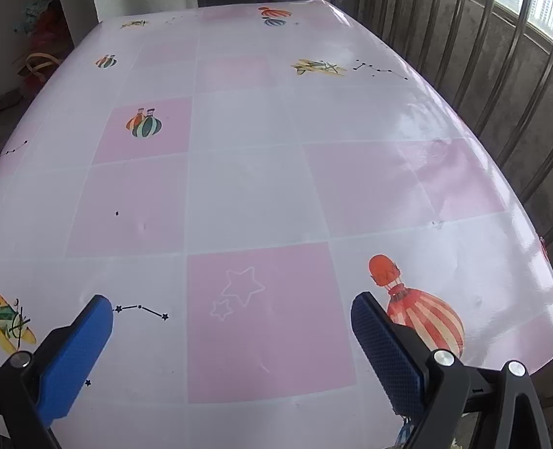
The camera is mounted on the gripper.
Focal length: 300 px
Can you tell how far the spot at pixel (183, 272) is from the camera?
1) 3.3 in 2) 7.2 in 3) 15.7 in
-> 2)
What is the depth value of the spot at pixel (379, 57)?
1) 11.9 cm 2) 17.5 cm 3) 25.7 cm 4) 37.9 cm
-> 4)
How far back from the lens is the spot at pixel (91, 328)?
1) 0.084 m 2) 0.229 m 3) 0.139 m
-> 1)
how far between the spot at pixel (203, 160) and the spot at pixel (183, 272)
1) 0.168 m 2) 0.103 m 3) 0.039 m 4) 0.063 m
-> 2)
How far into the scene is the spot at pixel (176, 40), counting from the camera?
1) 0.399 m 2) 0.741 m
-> 1)
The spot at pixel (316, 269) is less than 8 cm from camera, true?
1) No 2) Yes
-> 1)
